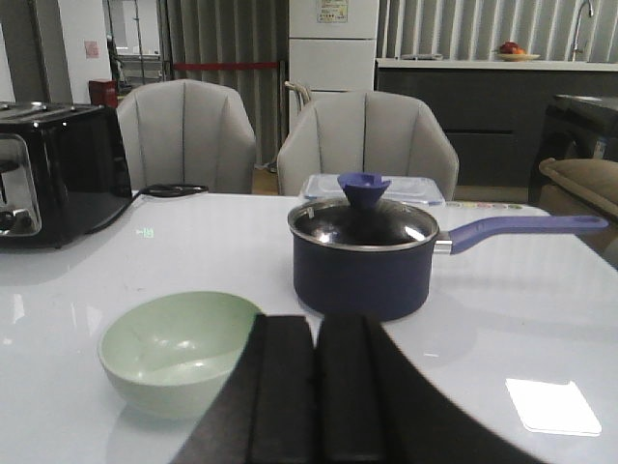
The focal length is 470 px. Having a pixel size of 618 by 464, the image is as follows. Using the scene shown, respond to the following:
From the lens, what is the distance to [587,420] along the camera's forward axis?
0.383 meters

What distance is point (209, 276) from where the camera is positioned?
0.614 m

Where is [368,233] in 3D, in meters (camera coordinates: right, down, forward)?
(0.067, 0.014, 0.511)

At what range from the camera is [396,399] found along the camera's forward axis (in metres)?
0.081

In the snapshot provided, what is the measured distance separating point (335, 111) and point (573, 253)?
32.80 inches

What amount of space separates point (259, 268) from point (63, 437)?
1.050 feet

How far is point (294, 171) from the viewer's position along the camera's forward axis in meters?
1.309

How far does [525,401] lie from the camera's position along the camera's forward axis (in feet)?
1.321

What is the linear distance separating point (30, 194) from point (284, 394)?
665 mm

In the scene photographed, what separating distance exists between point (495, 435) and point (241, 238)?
677 mm

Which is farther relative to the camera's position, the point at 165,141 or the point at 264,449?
the point at 165,141

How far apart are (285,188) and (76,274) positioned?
737 millimetres

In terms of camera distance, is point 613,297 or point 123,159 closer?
point 613,297

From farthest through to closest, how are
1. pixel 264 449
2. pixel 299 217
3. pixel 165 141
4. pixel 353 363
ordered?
pixel 165 141, pixel 299 217, pixel 353 363, pixel 264 449

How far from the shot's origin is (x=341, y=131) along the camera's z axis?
1.385 meters

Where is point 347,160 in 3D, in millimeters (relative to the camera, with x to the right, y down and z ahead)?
(121, -175, 1391)

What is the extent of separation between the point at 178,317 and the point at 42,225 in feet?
1.044

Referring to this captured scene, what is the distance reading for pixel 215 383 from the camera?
0.345 meters

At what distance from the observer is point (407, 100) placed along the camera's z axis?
1369mm

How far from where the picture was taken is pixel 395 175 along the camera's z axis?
136.5 centimetres

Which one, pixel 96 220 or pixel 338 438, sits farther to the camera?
pixel 96 220

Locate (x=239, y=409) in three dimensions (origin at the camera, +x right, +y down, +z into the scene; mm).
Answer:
(-11, 32, 81)

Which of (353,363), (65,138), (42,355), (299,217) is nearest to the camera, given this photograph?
(353,363)
